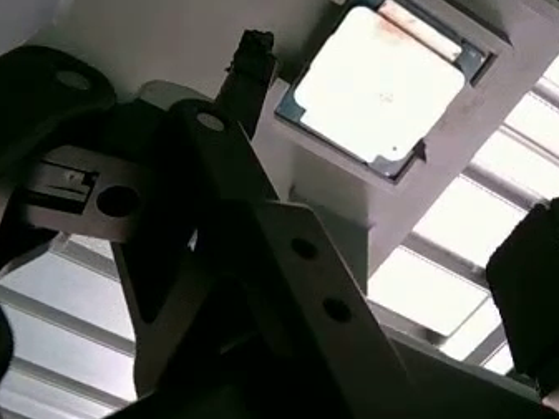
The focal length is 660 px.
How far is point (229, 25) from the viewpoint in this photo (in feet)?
0.698

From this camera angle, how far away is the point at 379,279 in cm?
27.6

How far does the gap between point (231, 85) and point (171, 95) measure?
0.015m

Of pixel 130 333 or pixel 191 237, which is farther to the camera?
pixel 130 333

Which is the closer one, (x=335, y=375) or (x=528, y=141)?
(x=335, y=375)

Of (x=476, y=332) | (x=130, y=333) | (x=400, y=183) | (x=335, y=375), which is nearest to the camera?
(x=335, y=375)

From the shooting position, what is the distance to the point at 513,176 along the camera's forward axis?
0.240 metres

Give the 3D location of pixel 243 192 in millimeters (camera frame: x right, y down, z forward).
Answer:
(-5, -2, 97)

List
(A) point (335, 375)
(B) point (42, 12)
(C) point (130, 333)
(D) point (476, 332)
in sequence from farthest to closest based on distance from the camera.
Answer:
1. (C) point (130, 333)
2. (D) point (476, 332)
3. (B) point (42, 12)
4. (A) point (335, 375)

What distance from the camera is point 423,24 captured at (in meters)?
0.193

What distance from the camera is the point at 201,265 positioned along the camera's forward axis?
99 mm

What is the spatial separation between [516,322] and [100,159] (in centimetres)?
8.7

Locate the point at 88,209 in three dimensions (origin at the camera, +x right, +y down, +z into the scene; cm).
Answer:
(-2.8, 0.0, 10.2)

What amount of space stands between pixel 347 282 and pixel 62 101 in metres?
0.050

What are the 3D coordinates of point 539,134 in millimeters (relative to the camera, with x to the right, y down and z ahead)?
(94, -27, 229)

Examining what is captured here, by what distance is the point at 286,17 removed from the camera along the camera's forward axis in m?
0.209

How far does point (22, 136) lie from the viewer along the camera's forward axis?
0.298 ft

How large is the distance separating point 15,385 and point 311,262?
294 millimetres

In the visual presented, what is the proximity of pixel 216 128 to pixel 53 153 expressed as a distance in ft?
0.087

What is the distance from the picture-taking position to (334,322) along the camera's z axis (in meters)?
0.077

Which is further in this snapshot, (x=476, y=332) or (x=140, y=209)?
(x=476, y=332)

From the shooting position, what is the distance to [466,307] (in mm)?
278
